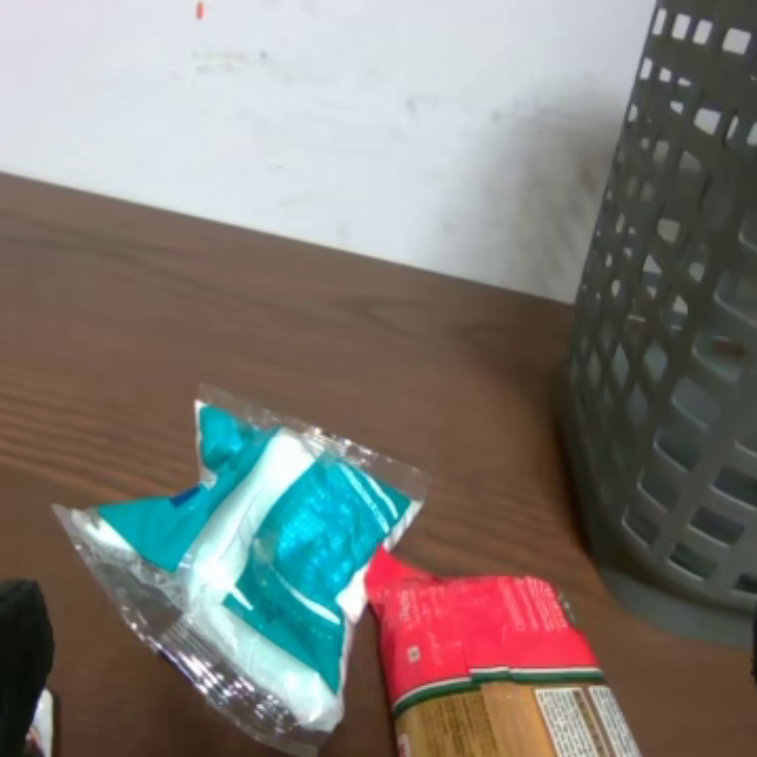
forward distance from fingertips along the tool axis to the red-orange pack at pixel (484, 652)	4.2 in.
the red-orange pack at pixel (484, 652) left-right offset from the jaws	1.6 in to the right.
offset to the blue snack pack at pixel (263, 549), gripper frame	1.5 in to the left, then 3.6 in down, then 4.8 in forward.
